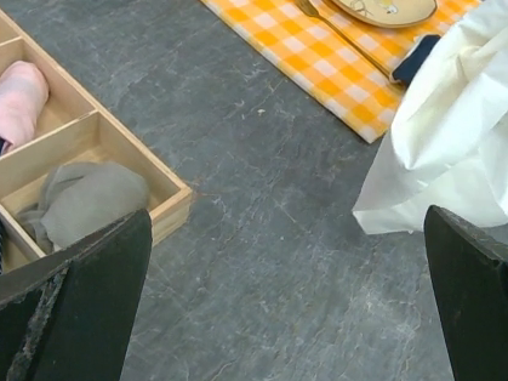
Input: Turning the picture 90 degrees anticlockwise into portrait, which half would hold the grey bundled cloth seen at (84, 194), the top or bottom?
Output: bottom
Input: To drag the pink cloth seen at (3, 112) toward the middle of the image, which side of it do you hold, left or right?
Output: right
